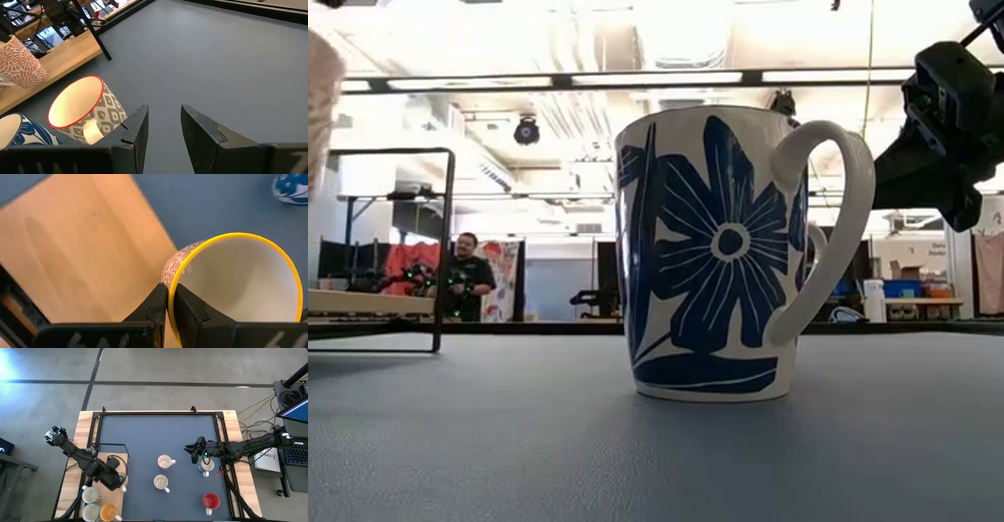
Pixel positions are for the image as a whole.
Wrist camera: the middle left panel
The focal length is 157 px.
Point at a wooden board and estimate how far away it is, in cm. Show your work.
Position in the image: (82, 251)
Edges: (23, 289), (149, 206)
Size in pixels = sqrt((149 - 23)**2 + (289 - 206)**2) = 151 px
Real size ~ 19.8 cm
Depth = focal length * real size / size in pixels = 157 * 19.8 / 151 = 20.6 cm
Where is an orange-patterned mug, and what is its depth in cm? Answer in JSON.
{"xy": [231, 285], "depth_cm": 14.6}
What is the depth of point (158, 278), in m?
0.218
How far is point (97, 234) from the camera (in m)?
0.203
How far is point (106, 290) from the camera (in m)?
0.214
